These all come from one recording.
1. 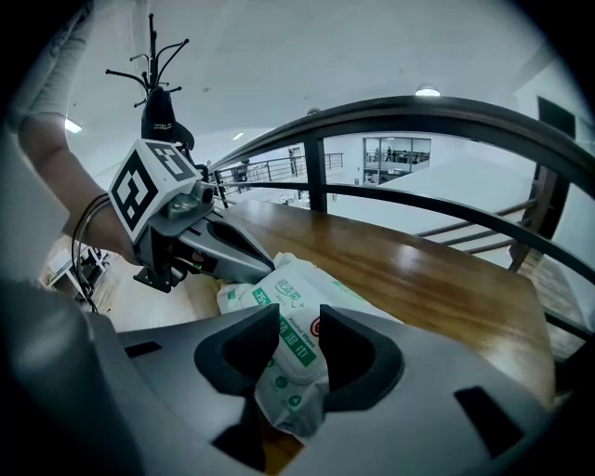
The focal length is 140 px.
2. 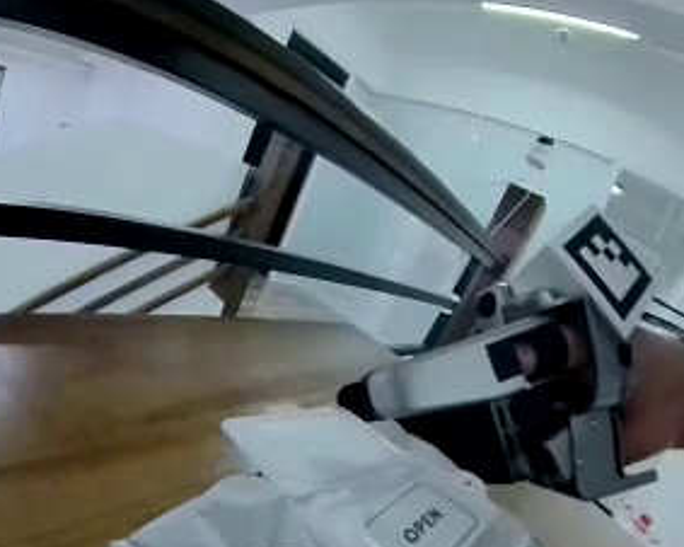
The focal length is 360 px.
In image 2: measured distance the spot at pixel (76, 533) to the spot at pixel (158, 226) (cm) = 32.8
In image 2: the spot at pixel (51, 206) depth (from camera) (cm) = 27.4
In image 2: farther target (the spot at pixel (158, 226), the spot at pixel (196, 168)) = spot at pixel (196, 168)
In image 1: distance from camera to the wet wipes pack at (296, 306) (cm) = 11.7
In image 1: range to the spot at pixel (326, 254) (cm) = 24.0
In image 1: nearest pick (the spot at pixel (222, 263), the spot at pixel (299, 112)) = spot at pixel (222, 263)
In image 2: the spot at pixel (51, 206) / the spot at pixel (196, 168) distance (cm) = 188.3
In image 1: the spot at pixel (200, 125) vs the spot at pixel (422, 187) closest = spot at pixel (422, 187)
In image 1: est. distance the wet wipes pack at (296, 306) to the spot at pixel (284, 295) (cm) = 1.5
